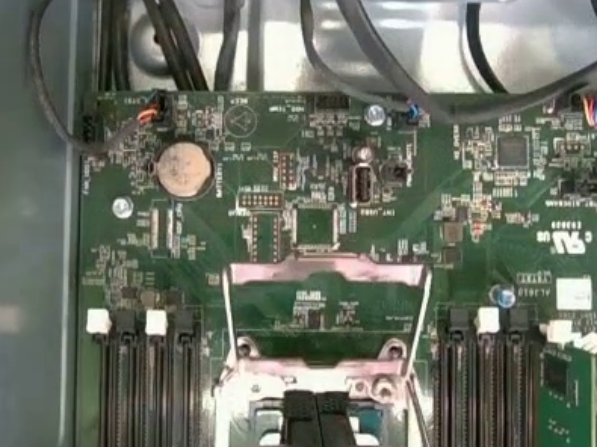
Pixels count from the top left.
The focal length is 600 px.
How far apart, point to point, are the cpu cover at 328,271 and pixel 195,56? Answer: 0.099 m
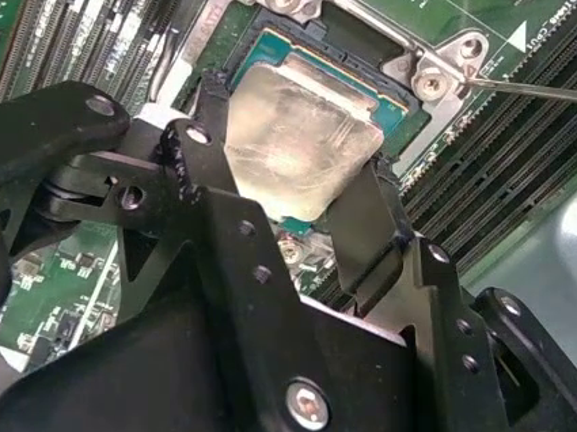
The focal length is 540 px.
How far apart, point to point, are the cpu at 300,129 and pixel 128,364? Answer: 0.091 m
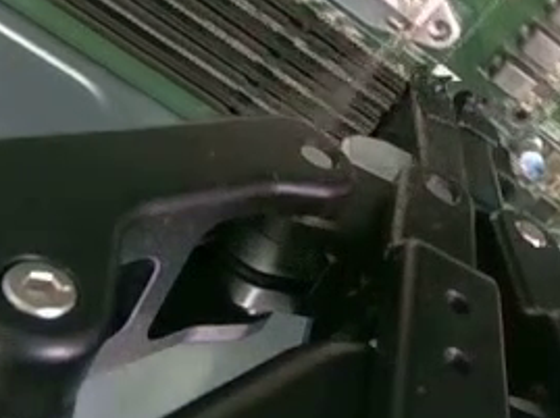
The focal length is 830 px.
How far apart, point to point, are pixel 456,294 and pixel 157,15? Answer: 0.140 m
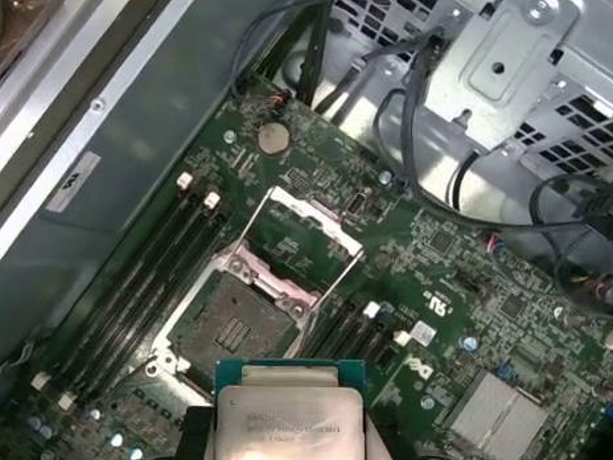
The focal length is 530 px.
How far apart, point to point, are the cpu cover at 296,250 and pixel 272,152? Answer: 0.062 m
